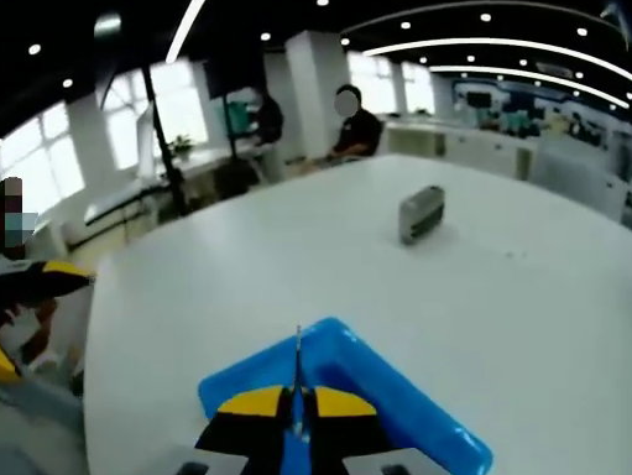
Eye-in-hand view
Need depth of the spot at pixel (146,450) from the camera. [cm] Return JSON.
Answer:
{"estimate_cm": 13.2}
Say the depth of the spot at pixel (485,234). [cm] Return JSON.
Answer:
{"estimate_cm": 39.9}
Checking: how far is the spot at pixel (250,204) from the spot at pixel (365,69)? [cm] Return JSON.
Answer:
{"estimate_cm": 528.0}
Please tell me the depth of the spot at pixel (250,204) as seen from the camera. [cm] Return JSON.
Answer:
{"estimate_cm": 67.2}
Along the viewing direction, how far away is the spot at pixel (437,267)? [cm] Return JSON.
Answer:
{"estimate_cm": 33.4}
Which is more close to camera, the spot at pixel (125,163) or the spot at pixel (189,410)? Return JSON.
Answer:
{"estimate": "spot at pixel (189,410)"}
